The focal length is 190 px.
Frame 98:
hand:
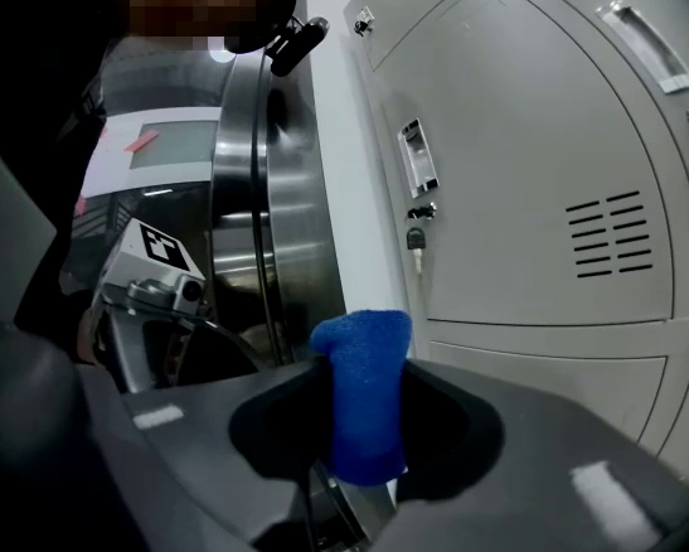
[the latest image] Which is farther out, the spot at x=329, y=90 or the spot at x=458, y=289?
the spot at x=329, y=90
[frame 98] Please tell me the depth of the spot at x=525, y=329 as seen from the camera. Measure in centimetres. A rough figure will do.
13 cm
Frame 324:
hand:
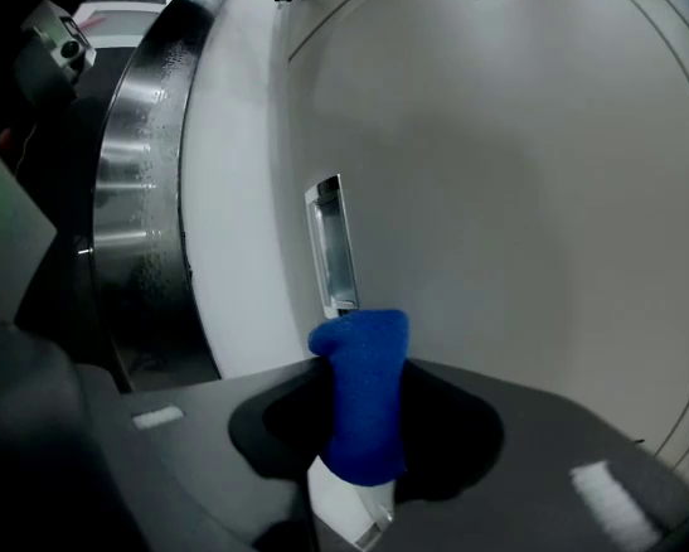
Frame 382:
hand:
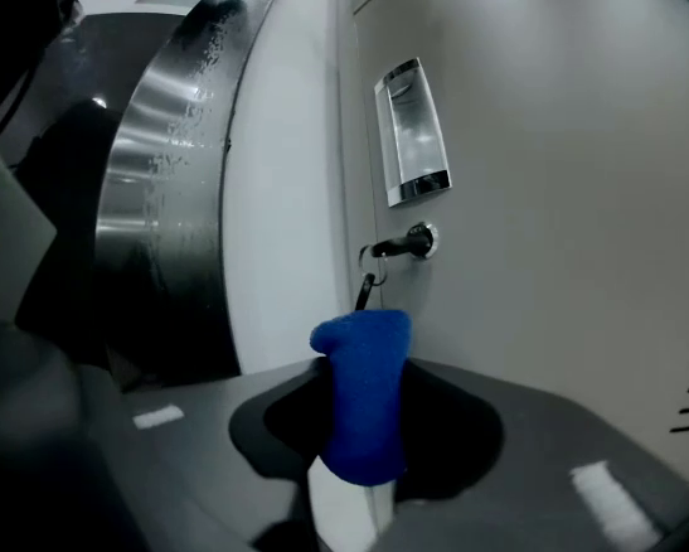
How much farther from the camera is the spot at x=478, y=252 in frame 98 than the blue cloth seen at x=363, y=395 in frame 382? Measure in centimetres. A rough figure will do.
9 cm
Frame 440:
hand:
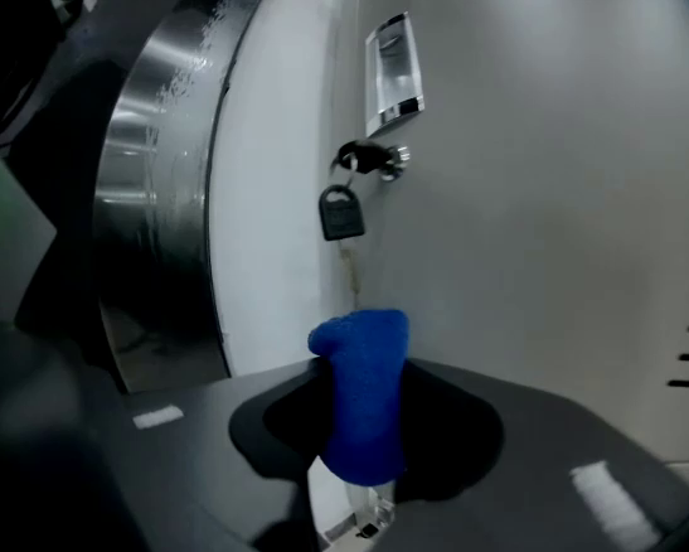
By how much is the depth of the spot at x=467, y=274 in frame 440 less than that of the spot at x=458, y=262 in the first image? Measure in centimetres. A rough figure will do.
12 cm
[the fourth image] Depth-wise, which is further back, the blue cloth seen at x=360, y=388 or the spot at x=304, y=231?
the spot at x=304, y=231
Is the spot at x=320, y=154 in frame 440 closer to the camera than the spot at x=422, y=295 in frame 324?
nope
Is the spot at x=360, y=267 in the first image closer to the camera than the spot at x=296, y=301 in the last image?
nope
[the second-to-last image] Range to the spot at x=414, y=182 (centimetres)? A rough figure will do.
10 cm
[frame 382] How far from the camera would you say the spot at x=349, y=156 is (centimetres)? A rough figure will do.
14 cm
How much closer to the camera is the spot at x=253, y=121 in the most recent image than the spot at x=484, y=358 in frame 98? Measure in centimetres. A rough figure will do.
3 cm
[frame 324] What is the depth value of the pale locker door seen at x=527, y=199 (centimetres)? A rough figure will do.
5 cm
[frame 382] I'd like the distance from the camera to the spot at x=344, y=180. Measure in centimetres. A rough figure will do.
15 cm
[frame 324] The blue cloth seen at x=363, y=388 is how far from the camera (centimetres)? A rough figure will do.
8 cm
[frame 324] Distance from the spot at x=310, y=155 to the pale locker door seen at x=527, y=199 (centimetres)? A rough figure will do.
15 cm
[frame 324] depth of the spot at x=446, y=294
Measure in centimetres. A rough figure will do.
8 cm
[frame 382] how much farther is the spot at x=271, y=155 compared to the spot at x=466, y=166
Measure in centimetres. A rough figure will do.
7 cm
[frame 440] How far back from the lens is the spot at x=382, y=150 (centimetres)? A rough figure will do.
8 cm
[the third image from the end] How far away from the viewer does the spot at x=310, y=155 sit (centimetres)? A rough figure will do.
14 cm
